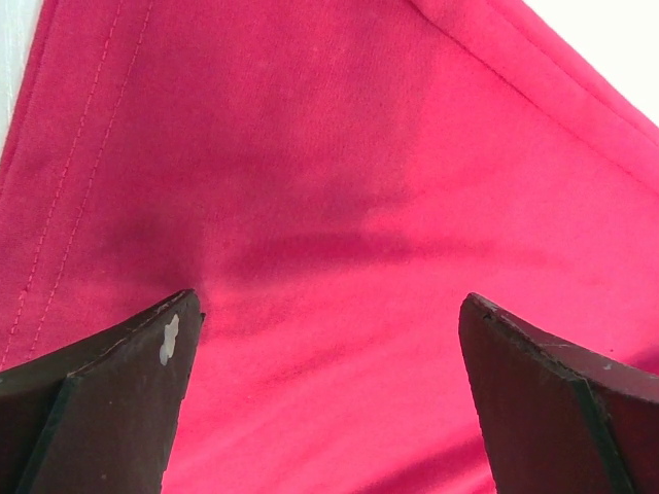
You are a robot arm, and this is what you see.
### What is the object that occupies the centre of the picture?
It is a piece of crimson-pink fabric with stitched seams, which appears to be a garment.

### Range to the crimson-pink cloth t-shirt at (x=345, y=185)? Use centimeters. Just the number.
16.8

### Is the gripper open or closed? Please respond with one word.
Open

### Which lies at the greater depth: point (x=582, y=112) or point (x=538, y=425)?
point (x=582, y=112)

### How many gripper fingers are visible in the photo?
Two gripper fingers are visible.

